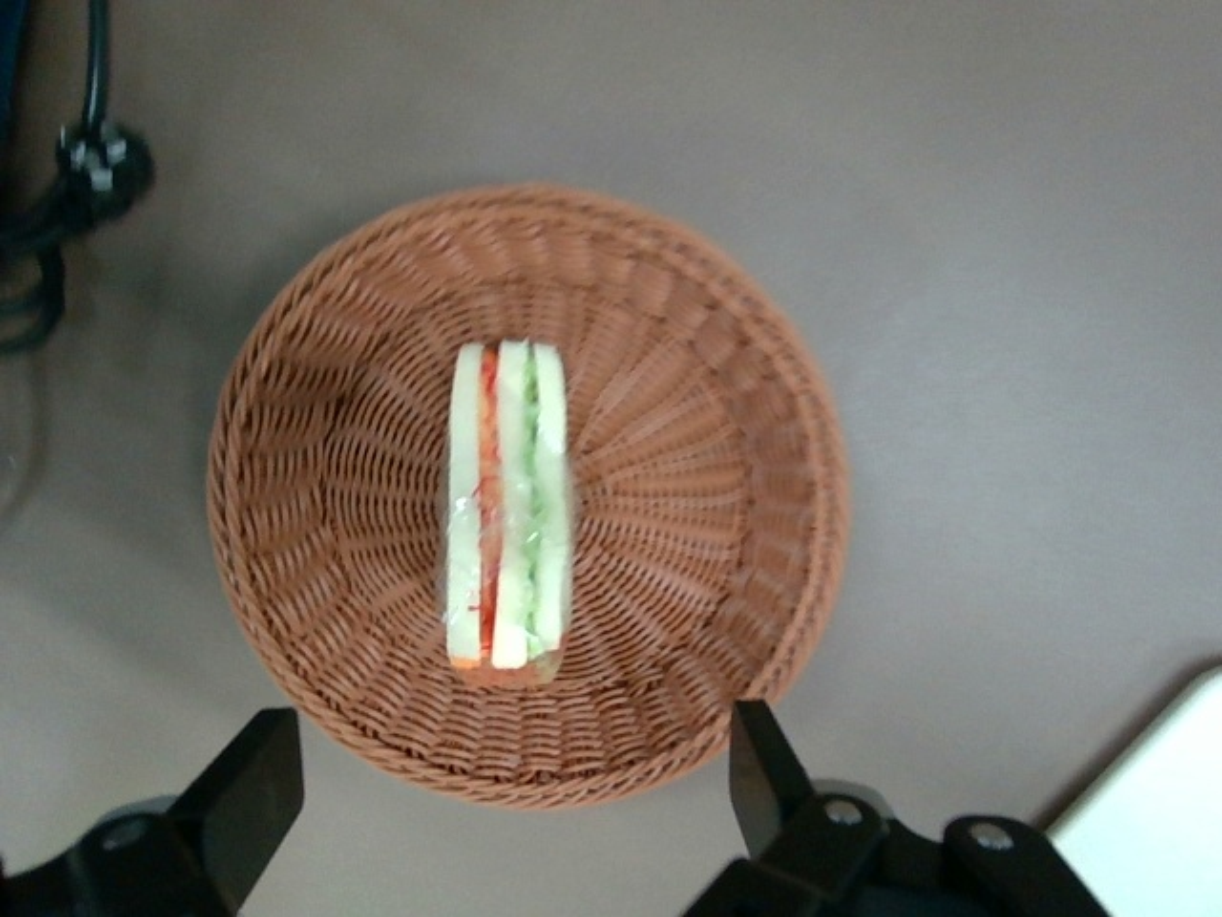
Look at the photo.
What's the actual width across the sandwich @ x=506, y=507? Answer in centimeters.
5.1 centimeters.
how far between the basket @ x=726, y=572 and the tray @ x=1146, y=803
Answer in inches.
10.9 inches.
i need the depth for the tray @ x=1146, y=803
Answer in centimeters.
41.3 centimeters.
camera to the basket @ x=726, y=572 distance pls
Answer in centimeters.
38.3 centimeters.
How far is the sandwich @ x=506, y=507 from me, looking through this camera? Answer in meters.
0.296 meters.
